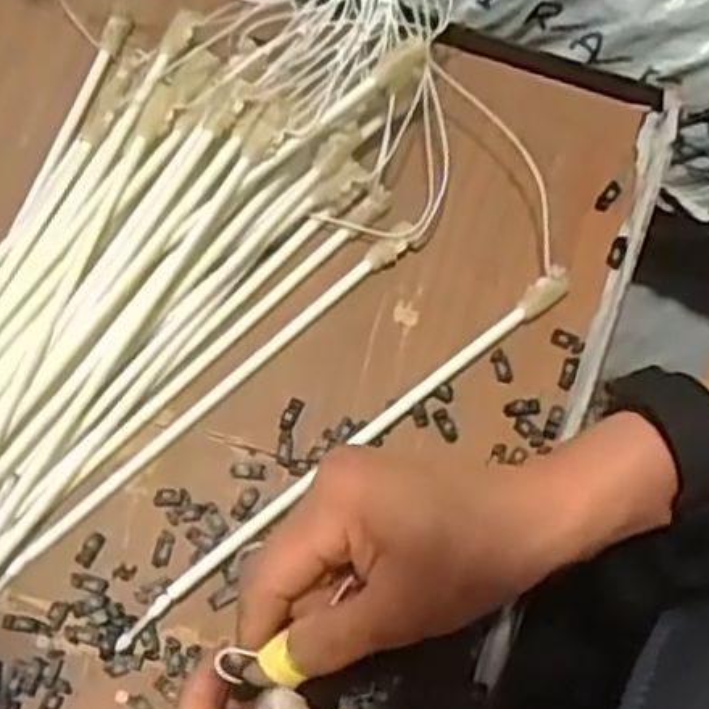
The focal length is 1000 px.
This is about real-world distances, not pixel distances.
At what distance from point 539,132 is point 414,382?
14.5cm

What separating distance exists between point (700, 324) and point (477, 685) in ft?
1.518

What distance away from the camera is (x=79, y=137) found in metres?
0.467

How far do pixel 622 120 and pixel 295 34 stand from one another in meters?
0.166

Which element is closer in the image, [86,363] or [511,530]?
[511,530]

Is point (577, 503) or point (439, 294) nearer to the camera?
point (577, 503)

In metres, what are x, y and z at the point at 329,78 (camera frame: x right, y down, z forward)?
(-0.011, -0.119, 0.447)

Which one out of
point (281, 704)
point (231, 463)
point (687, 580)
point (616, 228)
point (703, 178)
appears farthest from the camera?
point (703, 178)

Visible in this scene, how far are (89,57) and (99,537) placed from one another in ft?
0.796

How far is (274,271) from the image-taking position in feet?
1.515

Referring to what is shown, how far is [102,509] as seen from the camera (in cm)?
41.9

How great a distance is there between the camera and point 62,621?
39.8 centimetres

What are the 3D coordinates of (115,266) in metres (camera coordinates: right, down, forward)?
(-0.104, -0.038, 0.438)

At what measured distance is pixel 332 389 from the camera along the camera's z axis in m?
0.440

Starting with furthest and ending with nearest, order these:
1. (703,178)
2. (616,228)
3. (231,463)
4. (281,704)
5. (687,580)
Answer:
(703,178) > (616,228) > (231,463) > (687,580) > (281,704)

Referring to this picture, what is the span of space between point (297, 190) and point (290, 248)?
0.027m

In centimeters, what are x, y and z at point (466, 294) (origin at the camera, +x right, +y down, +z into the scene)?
(5.1, -2.7, 46.3)

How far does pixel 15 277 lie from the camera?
0.437 meters

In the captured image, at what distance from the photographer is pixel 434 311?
456mm

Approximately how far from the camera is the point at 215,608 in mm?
401

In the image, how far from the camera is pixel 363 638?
32.0 centimetres

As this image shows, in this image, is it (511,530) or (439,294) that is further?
(439,294)
